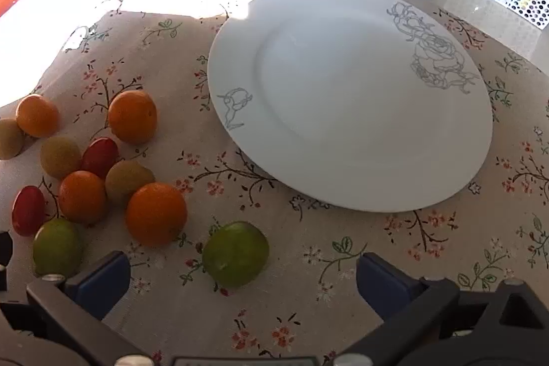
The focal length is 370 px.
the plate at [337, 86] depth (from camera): 24.5 cm
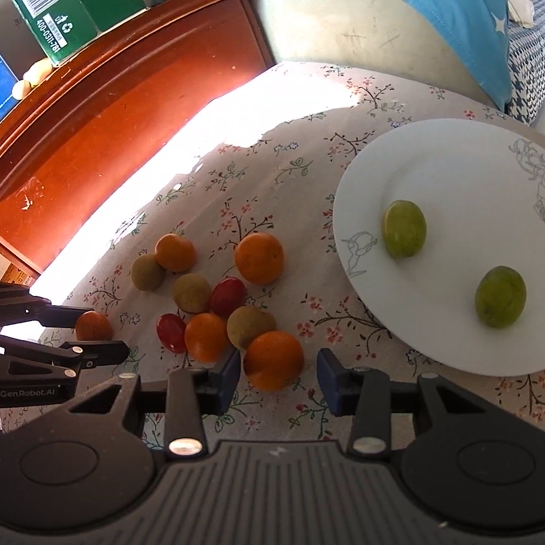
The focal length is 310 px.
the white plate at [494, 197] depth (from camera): 17.8 cm
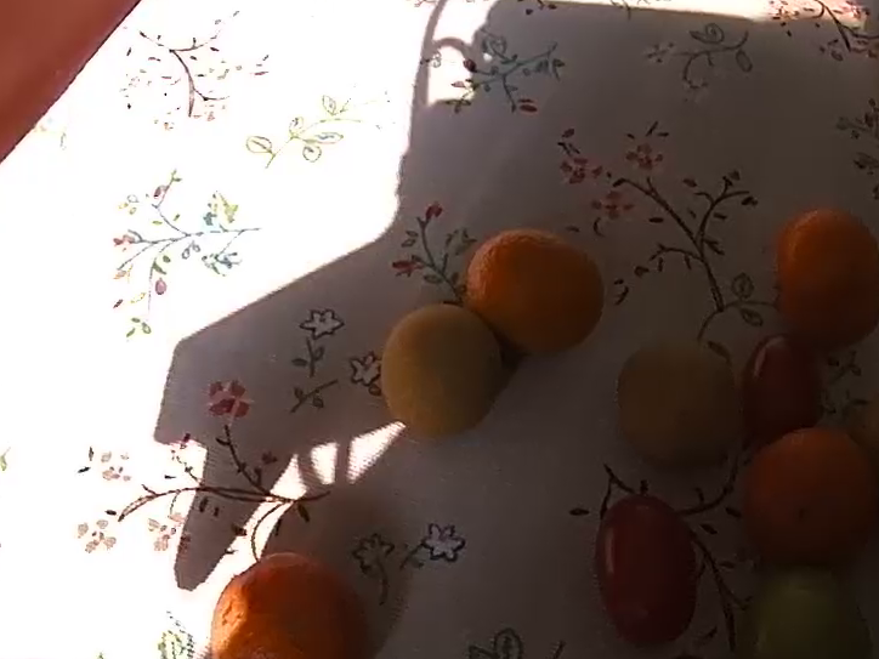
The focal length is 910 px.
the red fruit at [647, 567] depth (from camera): 17.2 cm
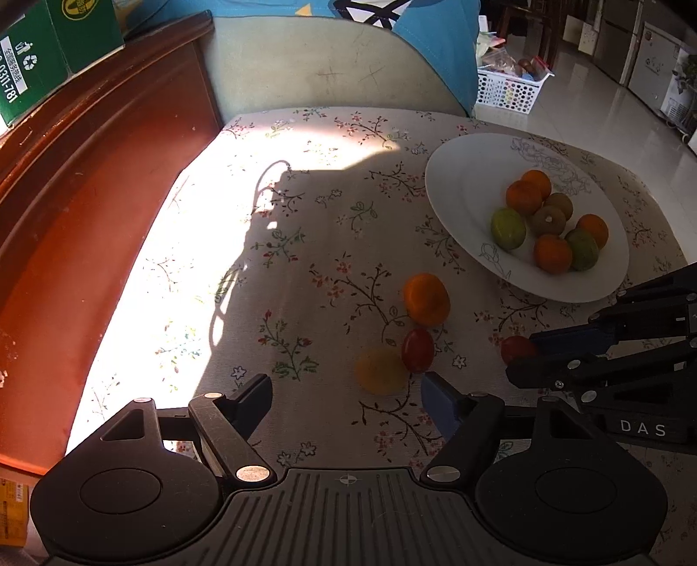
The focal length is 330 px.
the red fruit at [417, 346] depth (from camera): 18.5 cm
